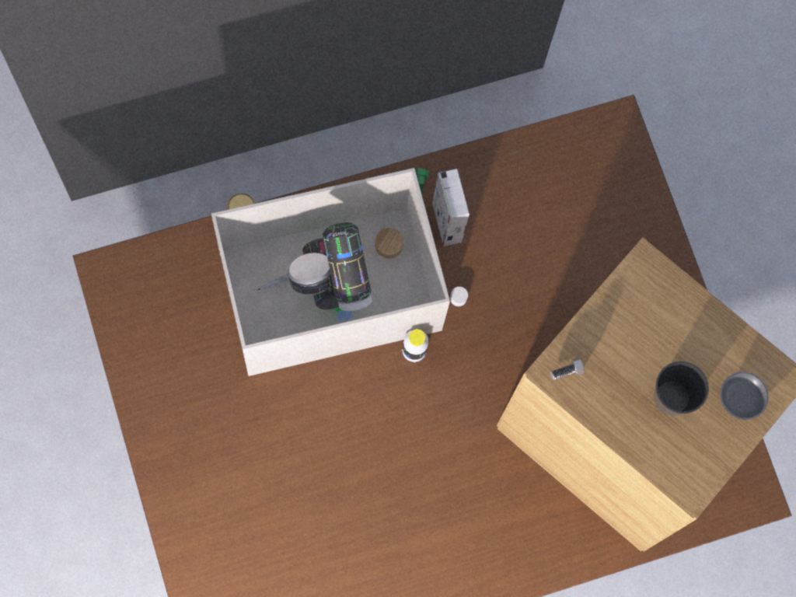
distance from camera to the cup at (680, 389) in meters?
2.72
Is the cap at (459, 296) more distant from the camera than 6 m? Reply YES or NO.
NO
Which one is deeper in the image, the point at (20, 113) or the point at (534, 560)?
point at (20, 113)
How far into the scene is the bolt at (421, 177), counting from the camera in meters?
3.27
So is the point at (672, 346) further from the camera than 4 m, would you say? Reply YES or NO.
NO
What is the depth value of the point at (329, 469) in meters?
3.13
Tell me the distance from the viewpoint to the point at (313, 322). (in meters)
3.20
